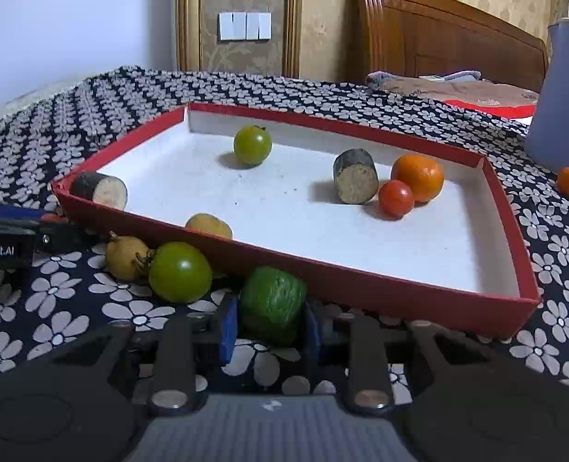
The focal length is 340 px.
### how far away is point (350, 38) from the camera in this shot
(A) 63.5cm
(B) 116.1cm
B

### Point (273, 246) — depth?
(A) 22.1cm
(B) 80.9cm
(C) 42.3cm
A

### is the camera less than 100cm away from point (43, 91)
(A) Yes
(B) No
A

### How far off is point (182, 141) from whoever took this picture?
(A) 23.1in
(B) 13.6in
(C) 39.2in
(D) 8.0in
B

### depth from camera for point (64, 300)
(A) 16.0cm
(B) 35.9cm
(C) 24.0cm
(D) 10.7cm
A

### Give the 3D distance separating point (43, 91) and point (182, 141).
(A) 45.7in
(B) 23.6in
B

